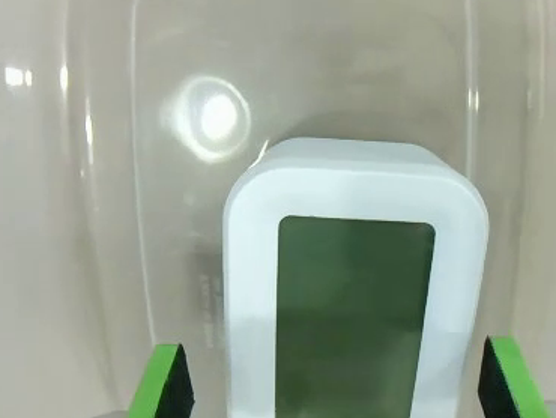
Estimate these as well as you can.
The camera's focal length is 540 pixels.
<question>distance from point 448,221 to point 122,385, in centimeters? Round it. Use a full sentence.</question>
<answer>In the real scene, point 448,221 and point 122,385 are separated by 16 centimetres, point to point.</answer>
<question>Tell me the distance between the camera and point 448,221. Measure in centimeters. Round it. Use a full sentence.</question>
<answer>Judging by eye, point 448,221 is 13 centimetres from the camera.</answer>
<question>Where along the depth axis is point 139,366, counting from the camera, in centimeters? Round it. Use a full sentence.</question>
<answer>The distance from the camera to point 139,366 comes out to 22 centimetres.</answer>
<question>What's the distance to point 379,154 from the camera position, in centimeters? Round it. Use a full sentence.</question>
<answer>The range from the camera to point 379,154 is 15 centimetres.</answer>
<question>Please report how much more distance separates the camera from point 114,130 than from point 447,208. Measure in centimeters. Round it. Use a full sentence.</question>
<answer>Along the viewing axis, point 114,130 lies beyond point 447,208 by 6 centimetres.</answer>
